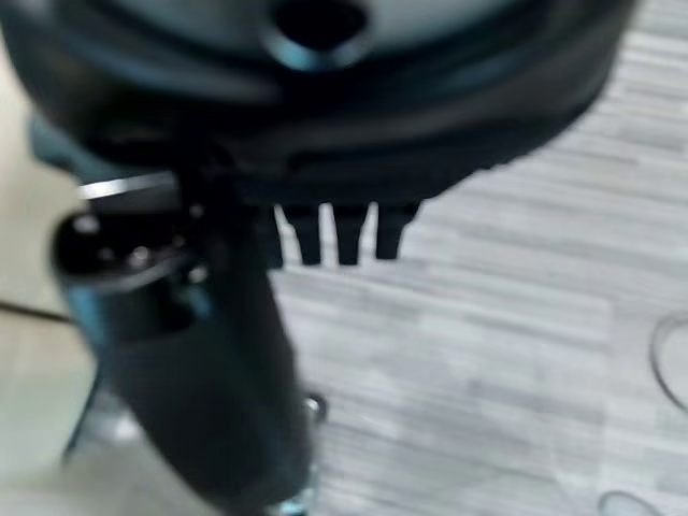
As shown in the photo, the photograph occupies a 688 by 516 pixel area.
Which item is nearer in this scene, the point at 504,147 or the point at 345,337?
the point at 504,147

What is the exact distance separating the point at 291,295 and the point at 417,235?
29.4 centimetres

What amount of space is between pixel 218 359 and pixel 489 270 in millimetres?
661

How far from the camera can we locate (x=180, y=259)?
6.5 centimetres

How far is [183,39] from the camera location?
0.043 m

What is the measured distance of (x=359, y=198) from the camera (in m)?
0.071

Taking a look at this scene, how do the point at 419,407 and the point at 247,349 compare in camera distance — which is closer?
the point at 247,349

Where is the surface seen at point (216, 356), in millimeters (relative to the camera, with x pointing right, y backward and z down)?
(-29, -74, 20)

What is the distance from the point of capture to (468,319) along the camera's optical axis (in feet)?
2.052

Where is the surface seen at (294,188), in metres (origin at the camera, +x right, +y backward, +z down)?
(-0.010, -0.068, -0.017)

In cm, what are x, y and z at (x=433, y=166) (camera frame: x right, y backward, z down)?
(1.7, -6.0, -1.9)

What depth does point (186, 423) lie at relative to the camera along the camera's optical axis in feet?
0.258

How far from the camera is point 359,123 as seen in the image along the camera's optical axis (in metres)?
0.051

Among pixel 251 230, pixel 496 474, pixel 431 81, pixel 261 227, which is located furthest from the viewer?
pixel 496 474

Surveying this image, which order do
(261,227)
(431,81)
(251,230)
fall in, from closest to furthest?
(431,81) → (251,230) → (261,227)

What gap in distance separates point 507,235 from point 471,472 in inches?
17.55

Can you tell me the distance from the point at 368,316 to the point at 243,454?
568mm

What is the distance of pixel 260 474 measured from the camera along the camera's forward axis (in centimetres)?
9.3

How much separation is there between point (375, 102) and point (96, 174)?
0.175 ft

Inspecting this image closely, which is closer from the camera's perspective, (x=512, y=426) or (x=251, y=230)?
(x=251, y=230)

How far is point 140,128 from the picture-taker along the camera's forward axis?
2.07 inches

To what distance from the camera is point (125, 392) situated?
0.237ft

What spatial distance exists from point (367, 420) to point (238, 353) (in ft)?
1.891
